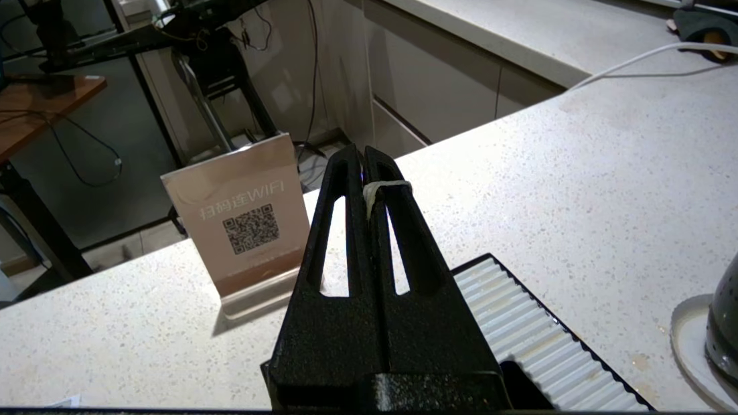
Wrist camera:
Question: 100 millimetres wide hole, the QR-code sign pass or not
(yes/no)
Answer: Yes

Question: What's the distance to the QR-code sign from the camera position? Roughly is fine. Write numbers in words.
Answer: Three hundred eighty-four millimetres

